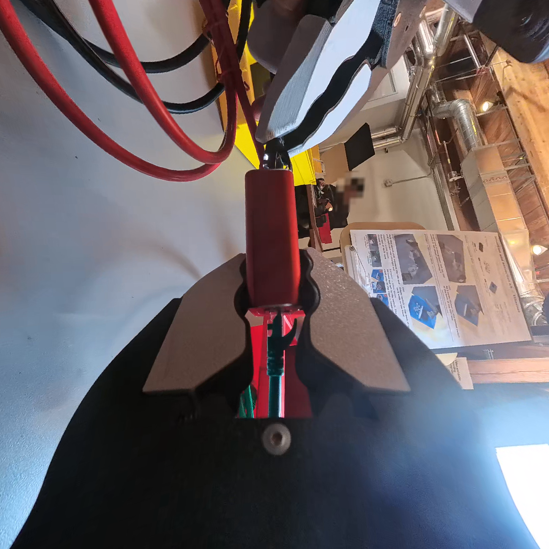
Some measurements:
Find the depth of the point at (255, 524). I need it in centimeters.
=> I'd say 4.0 cm.
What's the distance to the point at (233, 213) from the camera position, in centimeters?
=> Depth: 31.7 cm.
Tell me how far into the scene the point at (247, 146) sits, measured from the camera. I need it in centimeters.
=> Estimated at 36.2 cm.
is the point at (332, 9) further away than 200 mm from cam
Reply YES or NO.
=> NO
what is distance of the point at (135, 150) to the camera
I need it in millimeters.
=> 164 mm, roughly.
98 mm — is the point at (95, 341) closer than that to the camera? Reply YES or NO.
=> NO
